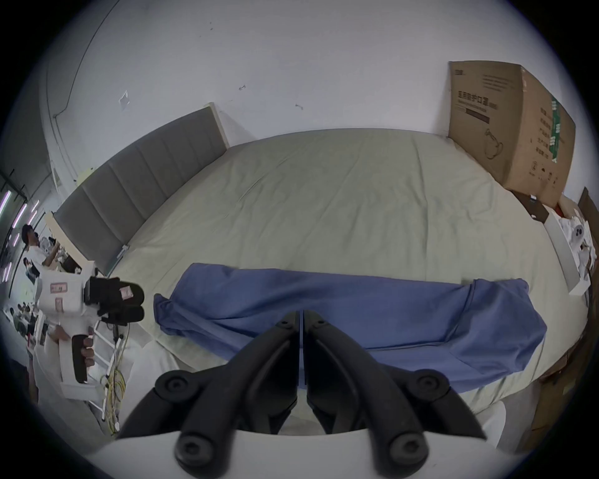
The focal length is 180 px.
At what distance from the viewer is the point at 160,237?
0.47m

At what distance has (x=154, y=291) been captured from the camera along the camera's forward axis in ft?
1.03

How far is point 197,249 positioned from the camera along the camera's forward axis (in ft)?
1.26

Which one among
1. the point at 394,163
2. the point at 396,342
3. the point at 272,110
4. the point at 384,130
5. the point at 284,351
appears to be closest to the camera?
the point at 284,351

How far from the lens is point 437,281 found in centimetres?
22.0

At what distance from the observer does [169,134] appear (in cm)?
65.4

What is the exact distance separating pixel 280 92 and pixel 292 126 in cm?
23.4

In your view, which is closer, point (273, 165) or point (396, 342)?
point (396, 342)

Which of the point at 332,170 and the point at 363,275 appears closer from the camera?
the point at 363,275

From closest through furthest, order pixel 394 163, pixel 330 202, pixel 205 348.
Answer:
pixel 205 348 → pixel 330 202 → pixel 394 163

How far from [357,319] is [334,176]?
0.40 metres

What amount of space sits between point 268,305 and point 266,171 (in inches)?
19.63

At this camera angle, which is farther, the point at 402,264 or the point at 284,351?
the point at 402,264

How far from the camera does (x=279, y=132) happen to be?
101.6 cm

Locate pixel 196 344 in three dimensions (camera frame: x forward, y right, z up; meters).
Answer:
(0.224, -0.166, -0.169)

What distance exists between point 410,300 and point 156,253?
2.024ft

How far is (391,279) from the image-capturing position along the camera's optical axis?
0.24 metres

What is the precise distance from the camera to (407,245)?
0.28m

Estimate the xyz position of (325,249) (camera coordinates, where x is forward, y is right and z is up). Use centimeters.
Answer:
(31.2, 4.6, -1.7)

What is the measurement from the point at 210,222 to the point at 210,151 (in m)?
0.80

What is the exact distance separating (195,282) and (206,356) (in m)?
0.14

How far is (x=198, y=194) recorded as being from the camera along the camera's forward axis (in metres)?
0.62

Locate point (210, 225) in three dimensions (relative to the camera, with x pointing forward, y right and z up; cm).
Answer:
(44.2, -24.2, 4.0)
